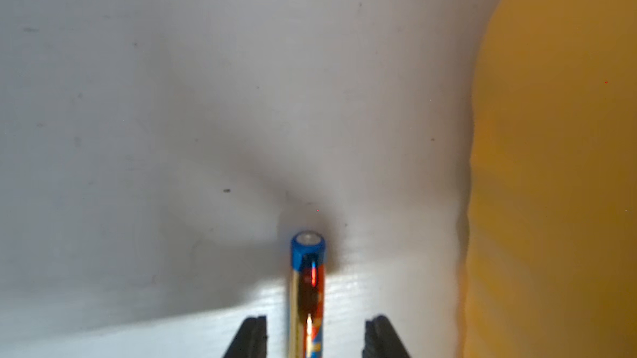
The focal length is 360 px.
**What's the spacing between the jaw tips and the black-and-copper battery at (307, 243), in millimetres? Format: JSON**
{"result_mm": 21}

